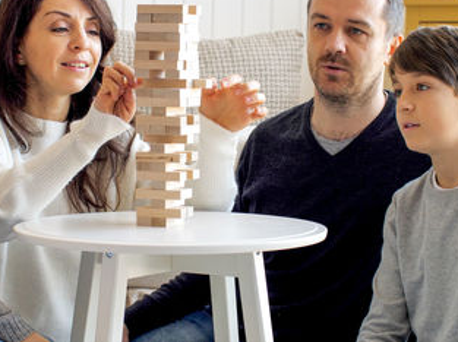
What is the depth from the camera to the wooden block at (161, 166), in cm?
198.4
